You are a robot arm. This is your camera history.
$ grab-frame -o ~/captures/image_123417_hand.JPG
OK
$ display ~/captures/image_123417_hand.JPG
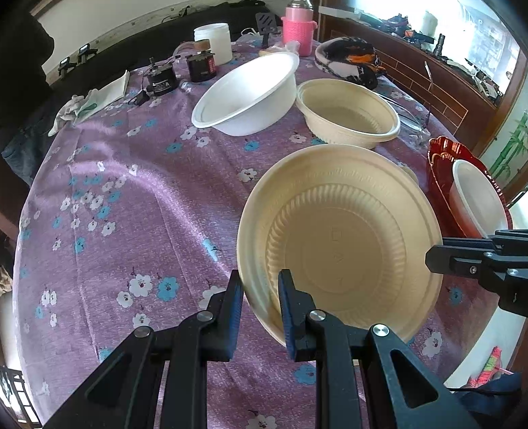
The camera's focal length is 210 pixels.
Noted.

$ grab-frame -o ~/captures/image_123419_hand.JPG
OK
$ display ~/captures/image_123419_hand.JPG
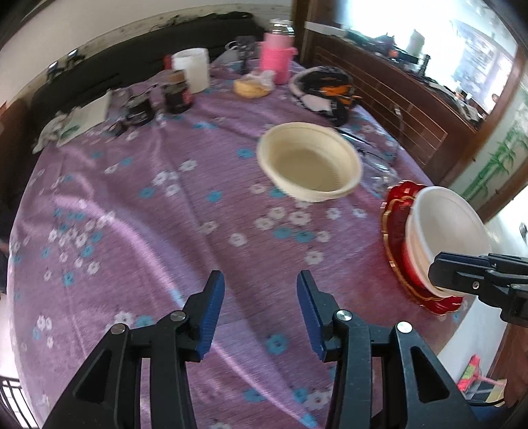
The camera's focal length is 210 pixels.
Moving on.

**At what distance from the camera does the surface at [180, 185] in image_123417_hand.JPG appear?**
~205 millimetres

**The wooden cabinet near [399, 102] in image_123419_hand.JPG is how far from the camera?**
~717 millimetres

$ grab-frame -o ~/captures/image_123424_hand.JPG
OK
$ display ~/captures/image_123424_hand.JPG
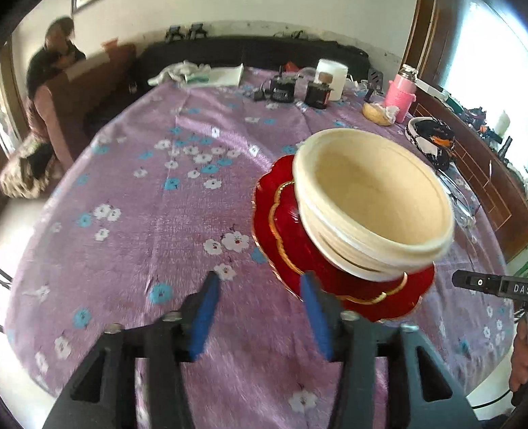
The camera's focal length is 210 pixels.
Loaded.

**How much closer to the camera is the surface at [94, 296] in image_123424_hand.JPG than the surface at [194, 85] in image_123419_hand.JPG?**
270 millimetres

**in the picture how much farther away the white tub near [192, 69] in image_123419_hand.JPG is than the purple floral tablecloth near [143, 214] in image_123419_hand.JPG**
~124 millimetres

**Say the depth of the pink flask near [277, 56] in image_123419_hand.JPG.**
~406 millimetres

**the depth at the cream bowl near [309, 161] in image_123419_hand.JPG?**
~320 millimetres

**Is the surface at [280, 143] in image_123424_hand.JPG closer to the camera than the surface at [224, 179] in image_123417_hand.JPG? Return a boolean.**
False

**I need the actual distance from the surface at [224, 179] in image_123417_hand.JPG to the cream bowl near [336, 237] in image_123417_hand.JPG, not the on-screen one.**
~131 millimetres

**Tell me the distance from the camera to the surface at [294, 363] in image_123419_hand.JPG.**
~173 millimetres

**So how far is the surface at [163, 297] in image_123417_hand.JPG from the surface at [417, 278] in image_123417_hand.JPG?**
~209 millimetres

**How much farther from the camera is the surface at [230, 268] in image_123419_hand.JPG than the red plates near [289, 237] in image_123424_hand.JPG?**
39 millimetres

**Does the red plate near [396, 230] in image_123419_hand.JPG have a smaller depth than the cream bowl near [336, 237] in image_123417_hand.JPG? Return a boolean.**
False

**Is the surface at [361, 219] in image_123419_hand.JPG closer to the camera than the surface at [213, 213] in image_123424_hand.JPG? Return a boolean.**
False

